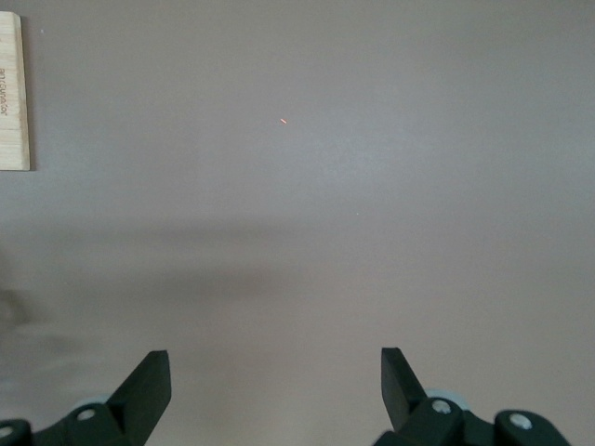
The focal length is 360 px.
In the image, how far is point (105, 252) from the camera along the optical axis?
59.4 centimetres

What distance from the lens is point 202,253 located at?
0.597 m

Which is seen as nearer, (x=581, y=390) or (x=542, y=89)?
(x=542, y=89)

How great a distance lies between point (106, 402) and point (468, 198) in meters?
0.600

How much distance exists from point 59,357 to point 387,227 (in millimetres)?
598

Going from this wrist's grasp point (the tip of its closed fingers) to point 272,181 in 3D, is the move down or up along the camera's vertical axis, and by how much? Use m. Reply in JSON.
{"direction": "up", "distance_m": 0.130}

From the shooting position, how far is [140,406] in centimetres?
12.2

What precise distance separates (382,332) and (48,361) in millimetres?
573

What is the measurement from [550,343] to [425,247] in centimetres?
28.4

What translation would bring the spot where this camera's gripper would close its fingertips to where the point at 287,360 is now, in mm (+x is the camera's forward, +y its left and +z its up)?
(452, 10, -173)

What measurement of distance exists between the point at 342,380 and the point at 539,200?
1.486 feet

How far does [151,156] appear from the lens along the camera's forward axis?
0.581 metres

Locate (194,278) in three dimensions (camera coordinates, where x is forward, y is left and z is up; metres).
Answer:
(0.601, 0.176, -0.090)

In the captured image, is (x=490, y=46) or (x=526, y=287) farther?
(x=526, y=287)

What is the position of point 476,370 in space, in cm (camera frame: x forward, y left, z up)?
(62.4, -30.9, -25.5)

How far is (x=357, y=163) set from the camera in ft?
1.930

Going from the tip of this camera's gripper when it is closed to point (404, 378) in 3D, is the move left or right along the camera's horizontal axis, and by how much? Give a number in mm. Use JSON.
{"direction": "right", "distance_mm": 47}

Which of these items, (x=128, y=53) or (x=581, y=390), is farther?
(x=581, y=390)

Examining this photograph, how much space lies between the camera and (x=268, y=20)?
22.22 inches

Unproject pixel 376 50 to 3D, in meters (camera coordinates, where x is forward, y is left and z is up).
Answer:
(0.571, -0.123, 0.278)

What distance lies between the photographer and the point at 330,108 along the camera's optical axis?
579 mm

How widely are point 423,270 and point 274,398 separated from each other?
0.338 metres

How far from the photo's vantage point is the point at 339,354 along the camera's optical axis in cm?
61.7

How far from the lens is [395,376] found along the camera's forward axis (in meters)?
0.125

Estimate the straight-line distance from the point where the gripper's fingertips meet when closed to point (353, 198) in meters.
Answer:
0.452
